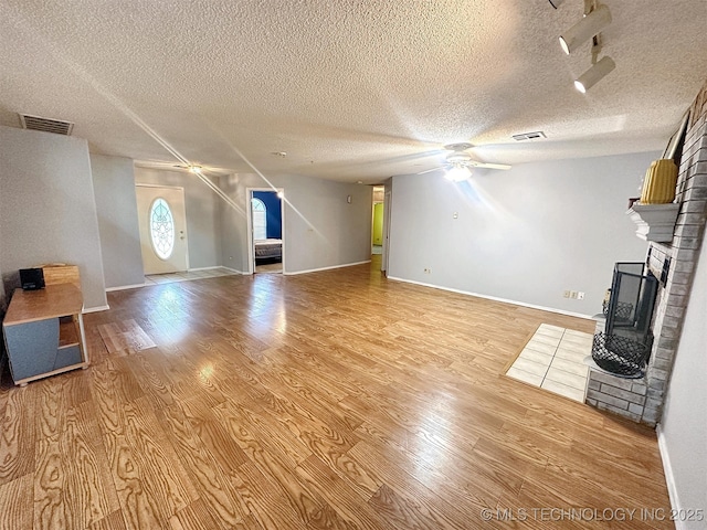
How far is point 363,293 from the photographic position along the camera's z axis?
523 centimetres

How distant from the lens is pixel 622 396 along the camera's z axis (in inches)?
79.0

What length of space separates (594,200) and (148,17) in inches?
196

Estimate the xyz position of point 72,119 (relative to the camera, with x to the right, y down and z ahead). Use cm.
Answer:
(-283, -146, 281)

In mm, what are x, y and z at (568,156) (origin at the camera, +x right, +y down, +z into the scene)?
(2958, -1498, 3850)

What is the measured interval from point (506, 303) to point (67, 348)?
5539 millimetres

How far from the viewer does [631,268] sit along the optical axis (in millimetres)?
2736

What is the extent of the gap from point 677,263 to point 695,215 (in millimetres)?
295

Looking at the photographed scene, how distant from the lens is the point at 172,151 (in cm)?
419

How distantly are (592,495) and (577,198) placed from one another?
383 cm

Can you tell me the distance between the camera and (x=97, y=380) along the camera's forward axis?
7.66 feet

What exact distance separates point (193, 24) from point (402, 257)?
525cm

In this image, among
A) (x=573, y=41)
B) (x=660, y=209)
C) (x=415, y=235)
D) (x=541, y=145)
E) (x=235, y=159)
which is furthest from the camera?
(x=415, y=235)

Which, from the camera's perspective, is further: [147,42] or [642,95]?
[642,95]

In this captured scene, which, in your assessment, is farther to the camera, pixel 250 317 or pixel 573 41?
pixel 250 317

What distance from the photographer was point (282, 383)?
235 cm

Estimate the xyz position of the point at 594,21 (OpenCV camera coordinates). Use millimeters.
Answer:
(962, -971, 1114)

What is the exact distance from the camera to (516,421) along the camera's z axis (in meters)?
1.98

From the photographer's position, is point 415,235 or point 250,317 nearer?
point 250,317

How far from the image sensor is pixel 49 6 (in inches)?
49.8

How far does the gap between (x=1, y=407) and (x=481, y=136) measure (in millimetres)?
4686

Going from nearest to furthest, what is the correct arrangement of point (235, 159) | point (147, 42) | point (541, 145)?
point (147, 42)
point (541, 145)
point (235, 159)

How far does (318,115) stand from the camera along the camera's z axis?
2561 millimetres
